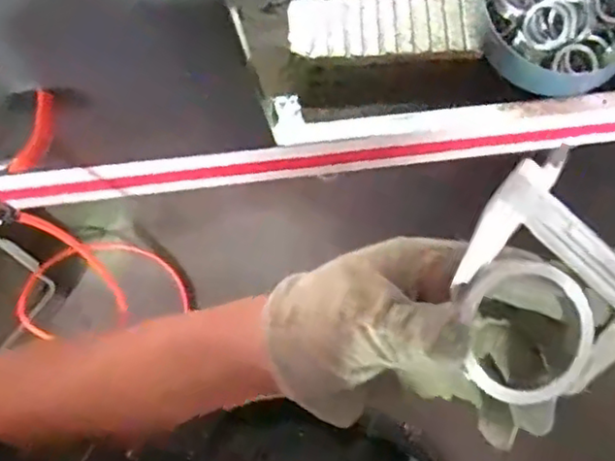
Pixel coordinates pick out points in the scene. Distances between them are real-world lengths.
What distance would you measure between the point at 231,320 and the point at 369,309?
0.297 ft

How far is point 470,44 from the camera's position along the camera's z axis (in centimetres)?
75.8

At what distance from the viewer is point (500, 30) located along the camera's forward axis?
725 mm

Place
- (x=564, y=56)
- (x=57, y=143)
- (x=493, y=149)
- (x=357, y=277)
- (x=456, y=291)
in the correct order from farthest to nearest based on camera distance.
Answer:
(x=493, y=149), (x=564, y=56), (x=57, y=143), (x=357, y=277), (x=456, y=291)

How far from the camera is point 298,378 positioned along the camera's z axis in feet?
0.895

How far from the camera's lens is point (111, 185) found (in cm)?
80.8

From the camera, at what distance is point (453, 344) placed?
0.211 m

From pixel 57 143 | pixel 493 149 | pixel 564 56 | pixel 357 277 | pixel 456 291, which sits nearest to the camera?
pixel 456 291

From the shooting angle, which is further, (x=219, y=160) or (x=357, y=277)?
(x=219, y=160)

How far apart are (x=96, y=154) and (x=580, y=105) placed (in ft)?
1.743

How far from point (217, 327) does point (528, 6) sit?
22.77 inches

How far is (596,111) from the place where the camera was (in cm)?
72.3

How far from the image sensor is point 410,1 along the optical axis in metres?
0.794

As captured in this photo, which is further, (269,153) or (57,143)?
(269,153)

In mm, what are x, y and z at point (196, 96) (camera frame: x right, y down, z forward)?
(-107, -131, 644)

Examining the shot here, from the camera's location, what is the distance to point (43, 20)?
53.3cm

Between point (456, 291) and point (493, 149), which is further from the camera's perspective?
point (493, 149)

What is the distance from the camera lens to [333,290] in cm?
26.1

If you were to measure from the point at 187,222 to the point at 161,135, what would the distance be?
2.830 ft

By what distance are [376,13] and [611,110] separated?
308 millimetres

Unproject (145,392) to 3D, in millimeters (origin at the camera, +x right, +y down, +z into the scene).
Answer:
(-79, 80, 332)

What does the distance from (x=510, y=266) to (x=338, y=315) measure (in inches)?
2.73

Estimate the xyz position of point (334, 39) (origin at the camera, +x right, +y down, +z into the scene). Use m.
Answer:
(0.034, -0.233, 0.784)
